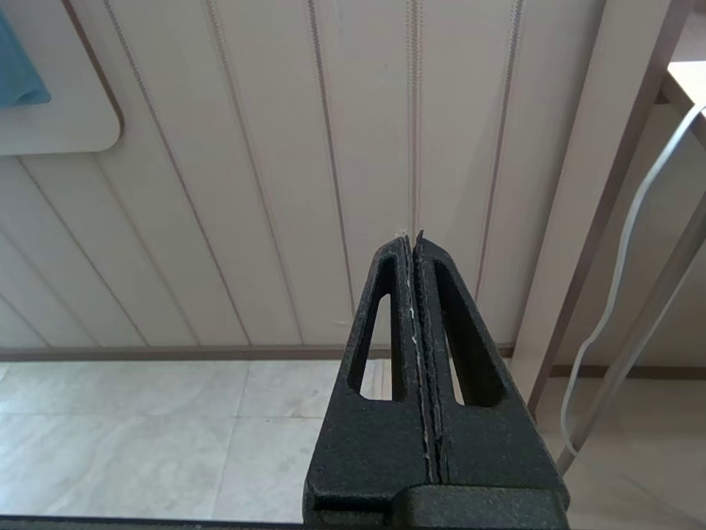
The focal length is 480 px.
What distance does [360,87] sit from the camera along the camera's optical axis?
23.28 inches

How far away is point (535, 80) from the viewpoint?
1.876 feet

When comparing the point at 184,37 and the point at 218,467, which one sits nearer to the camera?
the point at 184,37

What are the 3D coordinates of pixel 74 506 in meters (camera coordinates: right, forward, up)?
(-0.501, 0.860, -0.436)

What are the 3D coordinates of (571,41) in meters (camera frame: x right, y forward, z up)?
(0.249, 0.536, 0.254)

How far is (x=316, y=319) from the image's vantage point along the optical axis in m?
0.92

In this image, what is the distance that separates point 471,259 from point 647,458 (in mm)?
509

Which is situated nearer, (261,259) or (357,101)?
(357,101)

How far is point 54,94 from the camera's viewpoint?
0.60 meters

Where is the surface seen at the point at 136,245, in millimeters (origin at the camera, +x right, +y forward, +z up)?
(-355, 794, 31)

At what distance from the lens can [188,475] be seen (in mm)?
849

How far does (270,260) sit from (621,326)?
2.170ft

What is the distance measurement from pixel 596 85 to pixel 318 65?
1.033ft

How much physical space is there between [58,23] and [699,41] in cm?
65.2

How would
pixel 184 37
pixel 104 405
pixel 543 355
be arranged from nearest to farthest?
pixel 184 37 → pixel 543 355 → pixel 104 405

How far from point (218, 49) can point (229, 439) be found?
66.2cm

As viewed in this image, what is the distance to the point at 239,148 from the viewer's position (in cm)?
66.0

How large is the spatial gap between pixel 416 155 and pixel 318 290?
318mm

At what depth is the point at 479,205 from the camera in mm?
708

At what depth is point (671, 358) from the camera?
92.9 centimetres

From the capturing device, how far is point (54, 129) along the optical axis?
2.087 ft

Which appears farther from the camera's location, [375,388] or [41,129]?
[375,388]

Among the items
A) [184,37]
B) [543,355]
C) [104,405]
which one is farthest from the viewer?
[104,405]
